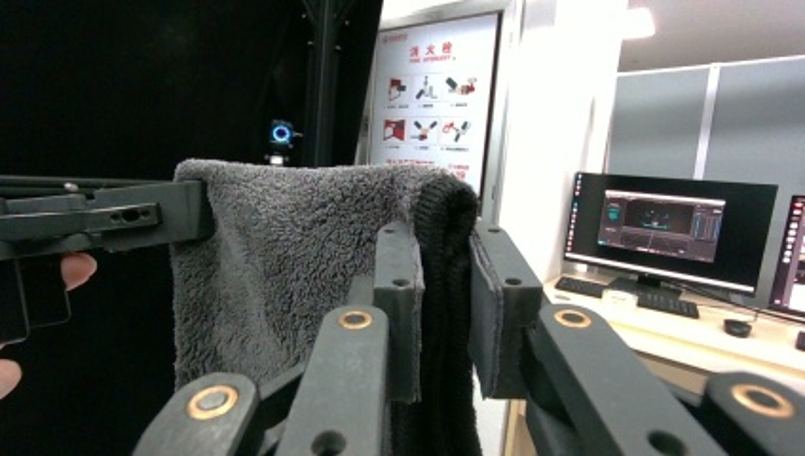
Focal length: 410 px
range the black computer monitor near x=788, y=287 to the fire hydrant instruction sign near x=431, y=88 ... 1292 millimetres
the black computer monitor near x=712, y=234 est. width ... 365 millimetres
